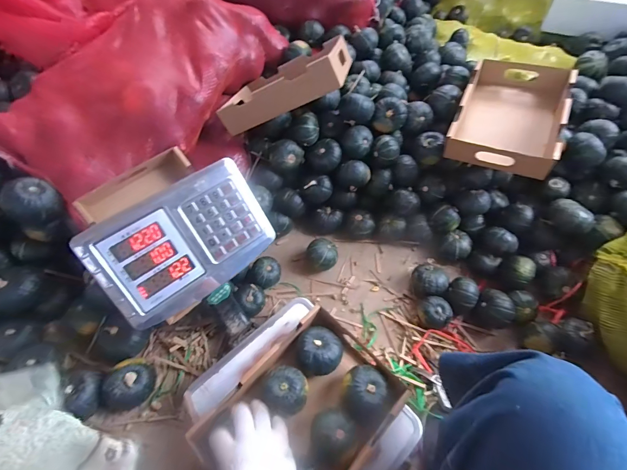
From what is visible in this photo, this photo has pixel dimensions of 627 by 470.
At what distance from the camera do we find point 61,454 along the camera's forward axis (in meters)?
0.277

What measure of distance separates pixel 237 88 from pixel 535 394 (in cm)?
86.6

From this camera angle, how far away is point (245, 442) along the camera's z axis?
17.25 inches

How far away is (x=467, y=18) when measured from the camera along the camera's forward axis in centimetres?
122.5

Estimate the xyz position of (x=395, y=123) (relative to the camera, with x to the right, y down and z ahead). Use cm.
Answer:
(20.7, -28.4, 80.1)

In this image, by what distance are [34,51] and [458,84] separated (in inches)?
48.02

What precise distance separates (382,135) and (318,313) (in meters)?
0.464

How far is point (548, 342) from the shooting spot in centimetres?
66.8

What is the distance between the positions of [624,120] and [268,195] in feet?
3.127

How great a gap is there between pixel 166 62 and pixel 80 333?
0.645 metres

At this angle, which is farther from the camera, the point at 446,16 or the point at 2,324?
the point at 446,16

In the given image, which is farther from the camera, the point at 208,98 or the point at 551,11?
the point at 551,11

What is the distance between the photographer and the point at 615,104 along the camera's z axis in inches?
33.02

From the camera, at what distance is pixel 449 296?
0.770 m

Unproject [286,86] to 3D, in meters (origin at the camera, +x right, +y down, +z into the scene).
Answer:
(-0.060, -0.325, 0.680)

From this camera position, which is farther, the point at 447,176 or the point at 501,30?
the point at 501,30

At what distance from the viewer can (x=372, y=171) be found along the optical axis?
2.679 ft

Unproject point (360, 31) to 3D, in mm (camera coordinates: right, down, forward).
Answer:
(137, -592, 898)

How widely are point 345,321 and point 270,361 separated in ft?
0.763

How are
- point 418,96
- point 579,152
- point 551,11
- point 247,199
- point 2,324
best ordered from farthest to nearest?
1. point 551,11
2. point 418,96
3. point 579,152
4. point 2,324
5. point 247,199

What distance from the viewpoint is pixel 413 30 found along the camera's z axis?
947 millimetres

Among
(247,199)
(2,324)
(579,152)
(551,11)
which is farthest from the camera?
(551,11)

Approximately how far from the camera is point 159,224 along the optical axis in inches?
17.98
